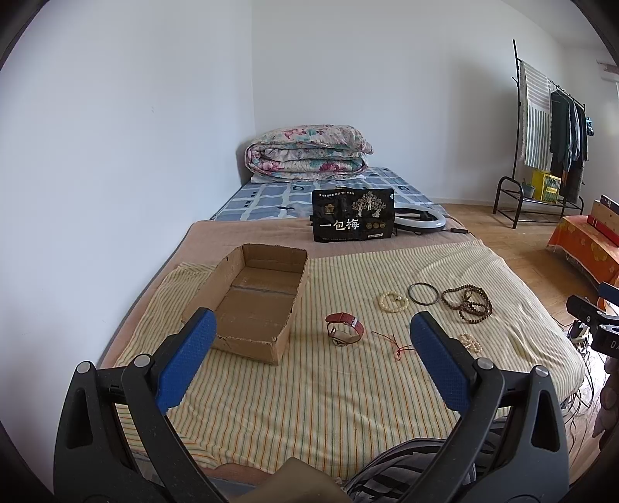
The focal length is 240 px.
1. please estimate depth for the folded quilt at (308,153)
~131.4cm
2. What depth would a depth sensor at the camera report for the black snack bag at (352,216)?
~66.1cm
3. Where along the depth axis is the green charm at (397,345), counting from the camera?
~35.4cm
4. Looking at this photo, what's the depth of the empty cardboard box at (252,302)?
~45.6cm
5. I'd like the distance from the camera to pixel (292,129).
~128.1cm
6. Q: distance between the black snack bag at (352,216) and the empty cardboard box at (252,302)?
~36.7cm
